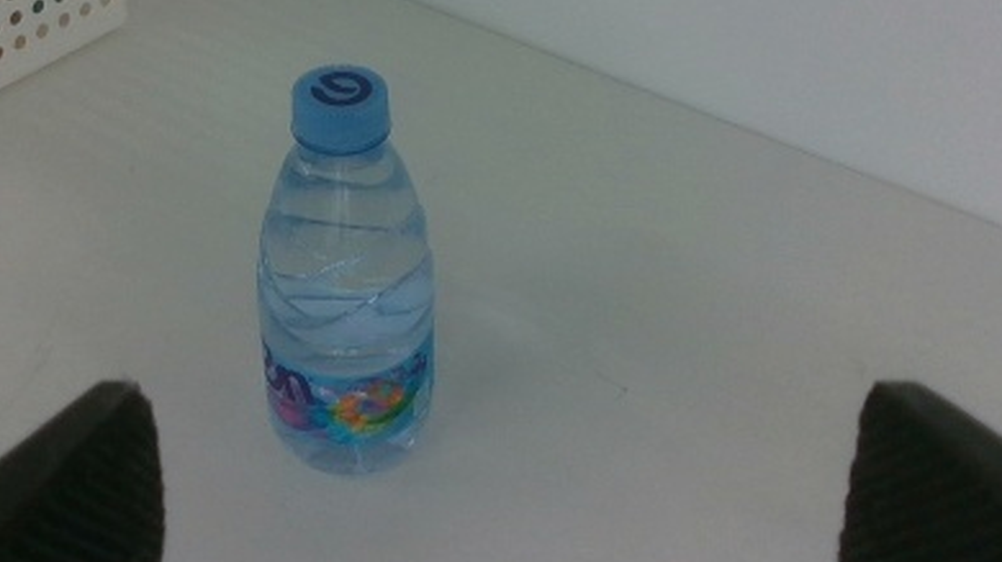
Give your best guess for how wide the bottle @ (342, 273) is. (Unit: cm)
Just about 6 cm.
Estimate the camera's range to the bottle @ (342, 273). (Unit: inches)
About 15 in from the camera.
